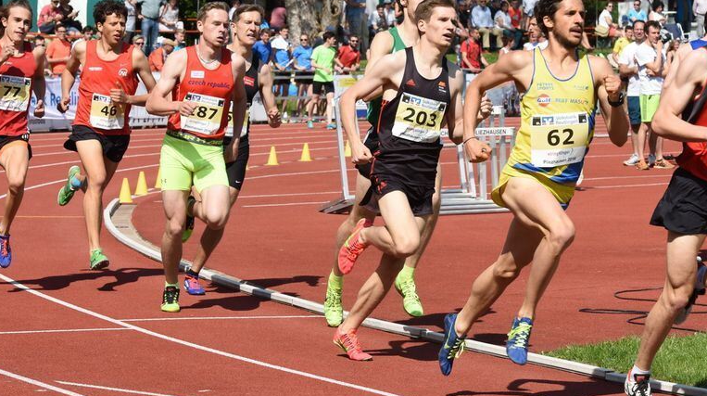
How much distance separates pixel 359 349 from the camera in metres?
8.33

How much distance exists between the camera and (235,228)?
14896 mm

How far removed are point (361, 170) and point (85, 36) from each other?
2059 cm

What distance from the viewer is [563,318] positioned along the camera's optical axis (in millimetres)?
9678

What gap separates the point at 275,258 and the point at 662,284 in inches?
144

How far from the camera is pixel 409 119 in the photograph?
8220 millimetres

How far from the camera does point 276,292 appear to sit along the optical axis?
10.6m

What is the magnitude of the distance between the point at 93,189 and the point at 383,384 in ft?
14.5

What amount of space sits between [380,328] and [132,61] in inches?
138

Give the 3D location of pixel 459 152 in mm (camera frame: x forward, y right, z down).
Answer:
(16487, 1260, -542)

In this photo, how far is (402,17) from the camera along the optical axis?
9502mm

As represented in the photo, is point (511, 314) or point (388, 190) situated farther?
point (511, 314)

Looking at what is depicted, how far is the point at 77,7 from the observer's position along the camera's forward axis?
37.4 meters

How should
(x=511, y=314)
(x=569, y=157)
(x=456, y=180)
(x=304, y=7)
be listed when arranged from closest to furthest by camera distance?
1. (x=569, y=157)
2. (x=511, y=314)
3. (x=456, y=180)
4. (x=304, y=7)

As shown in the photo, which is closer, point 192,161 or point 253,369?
point 253,369

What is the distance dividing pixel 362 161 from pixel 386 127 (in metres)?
0.50

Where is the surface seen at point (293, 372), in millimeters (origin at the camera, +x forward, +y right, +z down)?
(8052, -350, 1012)

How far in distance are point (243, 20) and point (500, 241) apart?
4.41 m

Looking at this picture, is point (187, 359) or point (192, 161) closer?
point (187, 359)

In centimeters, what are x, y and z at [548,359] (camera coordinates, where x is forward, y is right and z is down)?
(817, 115, 95)

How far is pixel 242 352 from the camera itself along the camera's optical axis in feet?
28.3

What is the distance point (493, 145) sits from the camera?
1605 centimetres

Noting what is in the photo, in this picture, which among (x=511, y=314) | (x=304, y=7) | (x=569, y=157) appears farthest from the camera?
(x=304, y=7)
